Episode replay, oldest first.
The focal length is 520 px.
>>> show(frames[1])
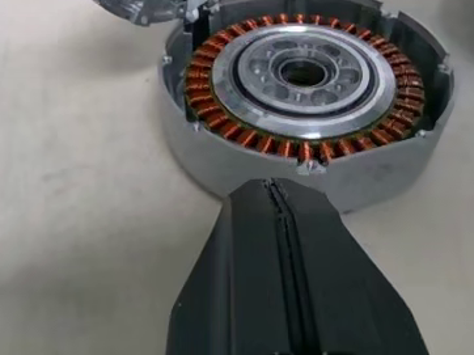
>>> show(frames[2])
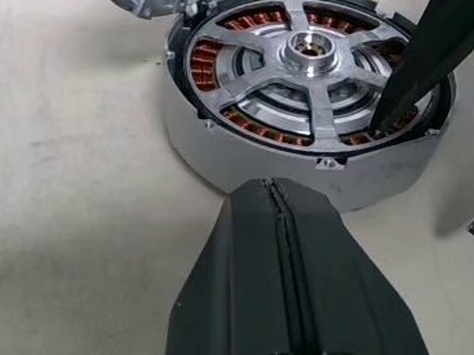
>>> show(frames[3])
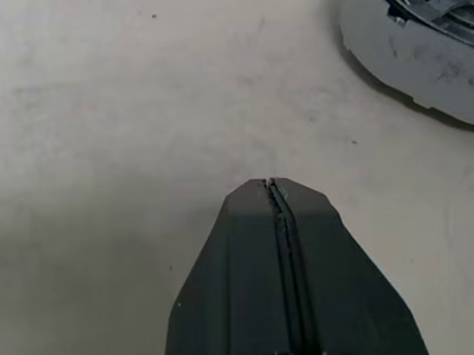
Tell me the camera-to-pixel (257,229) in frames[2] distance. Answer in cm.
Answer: 7.5
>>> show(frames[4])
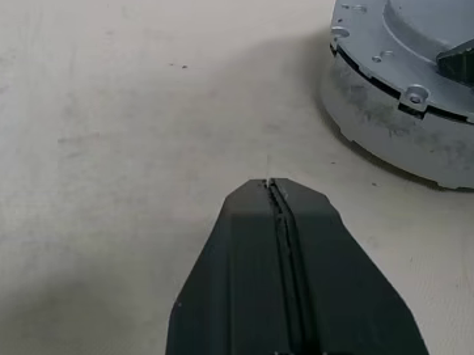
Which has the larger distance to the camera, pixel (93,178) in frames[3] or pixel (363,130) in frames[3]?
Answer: pixel (363,130) in frames[3]
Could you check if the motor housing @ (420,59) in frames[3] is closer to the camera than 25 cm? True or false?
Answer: true
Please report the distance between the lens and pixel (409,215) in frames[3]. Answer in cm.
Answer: 12.7
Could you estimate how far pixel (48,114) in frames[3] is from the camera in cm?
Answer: 13.7
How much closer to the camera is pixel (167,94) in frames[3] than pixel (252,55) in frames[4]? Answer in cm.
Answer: 6.3
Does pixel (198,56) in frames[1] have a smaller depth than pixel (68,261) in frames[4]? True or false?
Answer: false
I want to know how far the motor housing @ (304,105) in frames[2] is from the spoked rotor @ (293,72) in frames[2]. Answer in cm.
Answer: 1.3
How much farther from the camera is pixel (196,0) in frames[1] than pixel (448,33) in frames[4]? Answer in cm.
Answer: 2.3
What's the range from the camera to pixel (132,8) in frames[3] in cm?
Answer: 16.9
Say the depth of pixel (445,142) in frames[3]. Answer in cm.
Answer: 15.0
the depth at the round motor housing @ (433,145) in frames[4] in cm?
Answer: 15.5
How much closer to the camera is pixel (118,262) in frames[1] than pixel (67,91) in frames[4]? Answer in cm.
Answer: 4.5
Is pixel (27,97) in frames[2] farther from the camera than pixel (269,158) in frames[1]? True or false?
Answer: true
